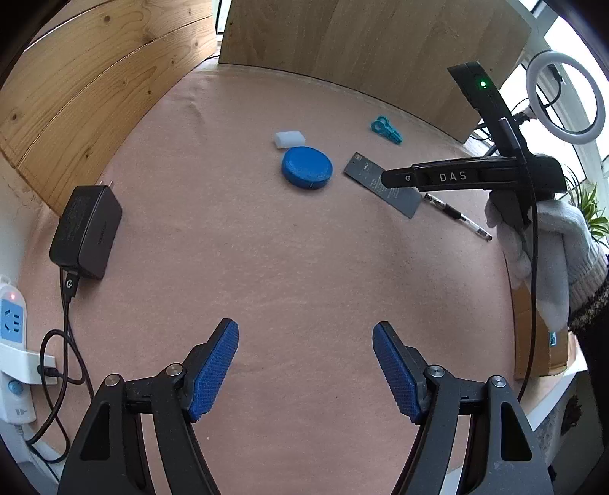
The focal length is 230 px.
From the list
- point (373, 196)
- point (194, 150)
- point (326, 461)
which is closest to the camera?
point (326, 461)

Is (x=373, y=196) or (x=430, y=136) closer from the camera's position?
(x=373, y=196)

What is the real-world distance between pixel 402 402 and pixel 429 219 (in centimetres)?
23.7

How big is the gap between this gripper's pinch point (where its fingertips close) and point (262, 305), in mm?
45

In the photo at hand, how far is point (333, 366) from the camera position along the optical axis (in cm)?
16.0

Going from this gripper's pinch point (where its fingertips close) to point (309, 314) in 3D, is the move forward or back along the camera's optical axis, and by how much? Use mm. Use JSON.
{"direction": "forward", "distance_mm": 40}

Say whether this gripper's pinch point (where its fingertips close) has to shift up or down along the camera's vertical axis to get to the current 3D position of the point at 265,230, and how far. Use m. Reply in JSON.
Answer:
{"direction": "up", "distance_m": 0.059}

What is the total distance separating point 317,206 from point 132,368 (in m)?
0.20

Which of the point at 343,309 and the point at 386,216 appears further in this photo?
the point at 386,216

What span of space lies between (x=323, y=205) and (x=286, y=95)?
0.664ft

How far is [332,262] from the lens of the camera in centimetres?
19.2

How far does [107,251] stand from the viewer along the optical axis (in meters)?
0.14

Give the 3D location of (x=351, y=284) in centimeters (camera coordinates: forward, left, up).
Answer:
(19.0, -3.7, -2.0)

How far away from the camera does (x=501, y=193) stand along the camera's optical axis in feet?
0.45

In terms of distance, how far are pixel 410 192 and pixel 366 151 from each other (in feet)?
0.25

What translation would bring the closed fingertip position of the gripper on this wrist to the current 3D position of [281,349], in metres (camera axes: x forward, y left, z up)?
(0.025, 0.017, -0.028)

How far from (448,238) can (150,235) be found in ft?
1.03

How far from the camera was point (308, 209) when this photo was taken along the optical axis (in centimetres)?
20.6

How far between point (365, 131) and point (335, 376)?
30.2 centimetres

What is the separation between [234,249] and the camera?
0.17 m

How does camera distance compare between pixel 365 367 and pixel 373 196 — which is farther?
pixel 373 196

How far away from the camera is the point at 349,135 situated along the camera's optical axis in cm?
27.1

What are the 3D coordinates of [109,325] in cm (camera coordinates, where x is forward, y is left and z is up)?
(12.3, 14.6, -4.8)

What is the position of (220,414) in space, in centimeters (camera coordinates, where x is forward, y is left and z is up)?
(12.6, 5.8, -10.5)

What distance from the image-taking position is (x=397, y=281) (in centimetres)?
20.3

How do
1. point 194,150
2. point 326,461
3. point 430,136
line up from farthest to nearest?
point 430,136, point 194,150, point 326,461

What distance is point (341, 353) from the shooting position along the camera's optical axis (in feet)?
0.54
